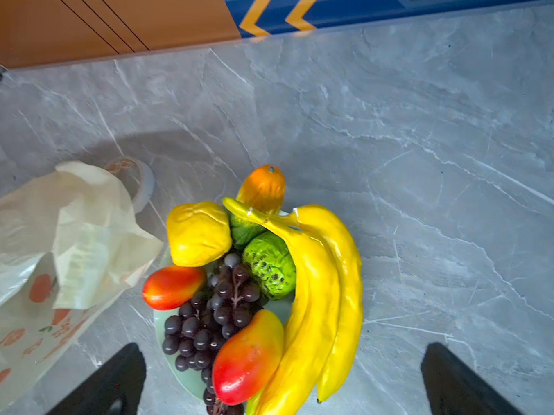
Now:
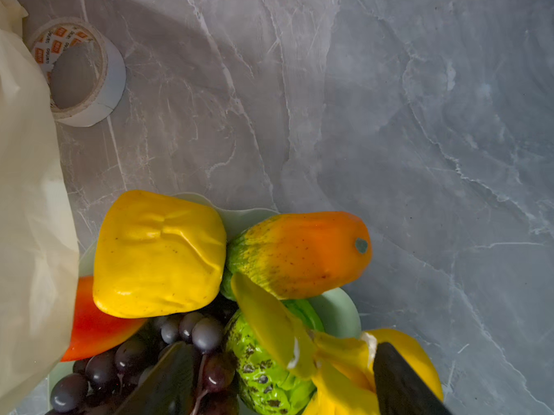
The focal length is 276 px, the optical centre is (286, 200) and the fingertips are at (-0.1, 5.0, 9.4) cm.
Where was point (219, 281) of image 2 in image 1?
[228, 231]
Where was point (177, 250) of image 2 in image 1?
[203, 218]
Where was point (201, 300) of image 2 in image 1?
[223, 242]
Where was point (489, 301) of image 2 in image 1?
[397, 195]
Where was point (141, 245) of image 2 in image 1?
[186, 220]
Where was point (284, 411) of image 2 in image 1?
[283, 280]
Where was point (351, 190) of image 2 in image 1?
[295, 174]
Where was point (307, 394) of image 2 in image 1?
[292, 269]
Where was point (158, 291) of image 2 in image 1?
[199, 239]
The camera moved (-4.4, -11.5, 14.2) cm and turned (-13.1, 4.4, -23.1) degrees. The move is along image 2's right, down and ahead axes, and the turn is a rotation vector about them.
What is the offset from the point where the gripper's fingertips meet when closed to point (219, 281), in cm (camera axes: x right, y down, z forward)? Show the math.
Match in image 1: (228, 231)
Lens distortion: small
With the camera's turn undone = (228, 231) rotated by (13.1, -4.4, 23.1) degrees = (210, 139)
Disparity in y = 139 - 281 = -142 px
Pixels from centre = 139 - 200 = -61 px
Depth = (focal length · move down - pixels from centre · move ahead) / disparity = (276 · (-11.5) - (-61) · 14.2) / (-142) = (-3174 - (-866.2)) / (-142) = -2307.8 / (-142) = 16.3 cm
Right of the camera ≈ -4.0 cm
Down from the camera ≈ 4.5 cm
From the fingertips = (right, down, depth) - fingertips = (-4.0, 4.5, 16.3) - (-0.1, 5.0, 9.4) = (-3.9, -0.5, 6.9) cm
Between the fingers? no
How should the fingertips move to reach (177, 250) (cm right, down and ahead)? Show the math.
Match in image 1: (203, 218)
Lens distortion: small
With the camera's turn undone = (203, 218) rotated by (13.1, -4.4, 23.1) degrees = (190, 115)
Disparity in y = 115 - 250 = -135 px
Pixels from centre = 115 - 200 = -85 px
Depth = (focal length · move down - pixels from centre · move ahead) / disparity = (276 · (-11.5) - (-85) · 14.2) / (-135) = (-3174 - (-1207)) / (-135) = -1967 / (-135) = 14.6 cm
Right of the camera = (x - centre x) · depth / focal length = (177 - 286) · 14.6 / 276 = -5.8 cm
Down from the camera = (y - centre y) · depth / focal length = (250 - 200) · 14.6 / 276 = 2.6 cm
From the fingertips = (right, down, depth) - fingertips = (-5.8, 2.6, 14.6) - (-0.1, 5.0, 9.4) = (-5.7, -2.4, 5.2) cm
Between the fingers? no
